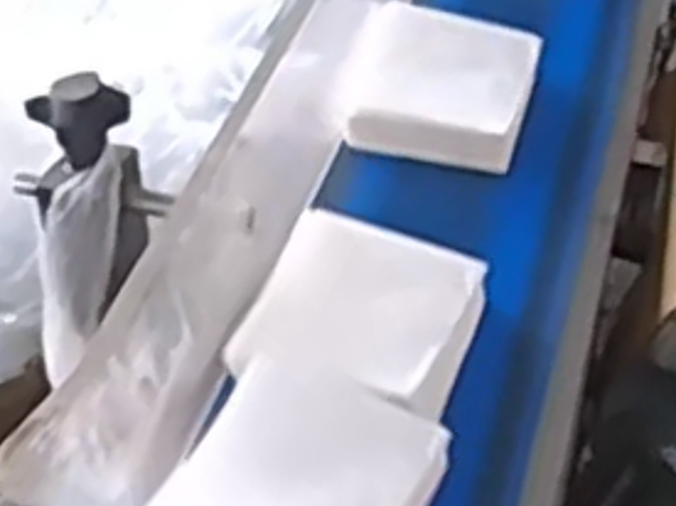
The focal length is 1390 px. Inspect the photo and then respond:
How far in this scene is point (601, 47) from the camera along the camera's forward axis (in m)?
0.86

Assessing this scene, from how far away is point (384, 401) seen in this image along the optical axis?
1.954 feet

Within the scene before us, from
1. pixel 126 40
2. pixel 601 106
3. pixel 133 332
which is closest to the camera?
pixel 133 332

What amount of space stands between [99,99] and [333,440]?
0.19m

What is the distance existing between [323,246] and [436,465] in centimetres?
13.2

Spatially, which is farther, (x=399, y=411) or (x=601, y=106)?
(x=601, y=106)

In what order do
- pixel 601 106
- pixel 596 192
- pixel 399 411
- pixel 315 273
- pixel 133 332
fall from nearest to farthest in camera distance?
pixel 133 332
pixel 399 411
pixel 315 273
pixel 596 192
pixel 601 106

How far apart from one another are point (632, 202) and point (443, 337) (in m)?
0.23

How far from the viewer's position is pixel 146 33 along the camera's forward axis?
3.416ft

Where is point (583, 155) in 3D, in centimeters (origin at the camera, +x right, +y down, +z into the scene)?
(13.7, -5.4, 77.2)

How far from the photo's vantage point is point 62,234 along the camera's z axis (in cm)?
65.2

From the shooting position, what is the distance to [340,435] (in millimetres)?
579

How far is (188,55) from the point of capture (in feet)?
3.42

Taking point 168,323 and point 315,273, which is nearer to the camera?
point 168,323

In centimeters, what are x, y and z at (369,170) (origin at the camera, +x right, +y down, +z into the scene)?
(1.8, -4.6, 78.1)

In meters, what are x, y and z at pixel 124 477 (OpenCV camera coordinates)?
(-0.087, 0.092, 0.572)

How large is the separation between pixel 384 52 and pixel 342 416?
27.8cm

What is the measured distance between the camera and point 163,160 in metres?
0.94

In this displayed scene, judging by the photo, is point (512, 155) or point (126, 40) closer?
point (512, 155)

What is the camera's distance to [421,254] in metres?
0.67

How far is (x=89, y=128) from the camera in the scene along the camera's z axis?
24.89 inches

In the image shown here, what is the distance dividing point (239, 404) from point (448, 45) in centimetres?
30.0

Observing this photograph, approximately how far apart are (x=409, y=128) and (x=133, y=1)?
382mm
